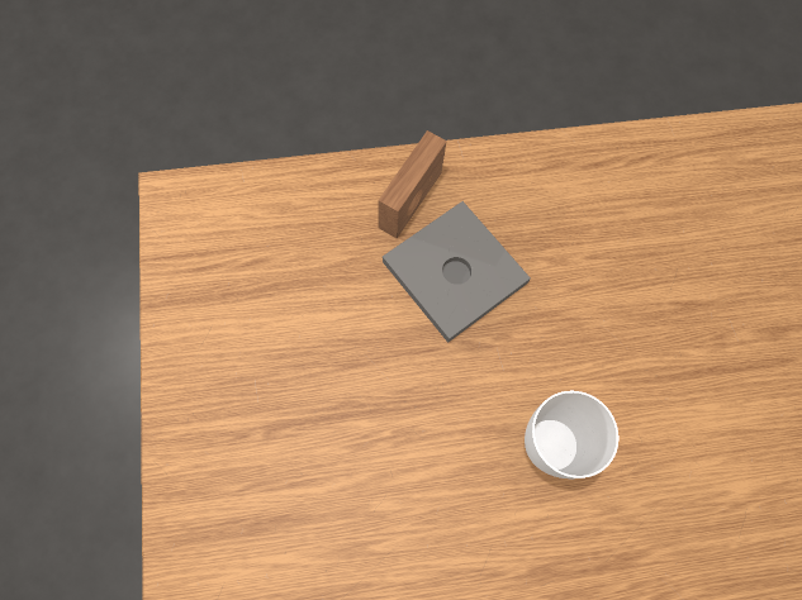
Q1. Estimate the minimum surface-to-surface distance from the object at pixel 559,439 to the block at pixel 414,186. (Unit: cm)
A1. 25 centimeters

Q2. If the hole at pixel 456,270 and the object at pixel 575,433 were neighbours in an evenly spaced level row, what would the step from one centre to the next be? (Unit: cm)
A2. 22 centimeters

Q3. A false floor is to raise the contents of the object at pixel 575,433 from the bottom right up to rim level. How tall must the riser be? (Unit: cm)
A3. 9 centimeters

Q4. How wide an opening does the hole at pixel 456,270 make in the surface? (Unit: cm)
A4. 3 centimeters

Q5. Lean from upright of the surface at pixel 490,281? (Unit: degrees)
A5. 90 degrees

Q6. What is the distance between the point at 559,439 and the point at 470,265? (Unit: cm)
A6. 21 centimeters

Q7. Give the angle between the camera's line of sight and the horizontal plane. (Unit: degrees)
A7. 71 degrees

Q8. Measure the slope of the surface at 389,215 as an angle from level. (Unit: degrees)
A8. 90 degrees

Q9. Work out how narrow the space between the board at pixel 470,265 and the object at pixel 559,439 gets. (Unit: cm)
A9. 12 centimeters

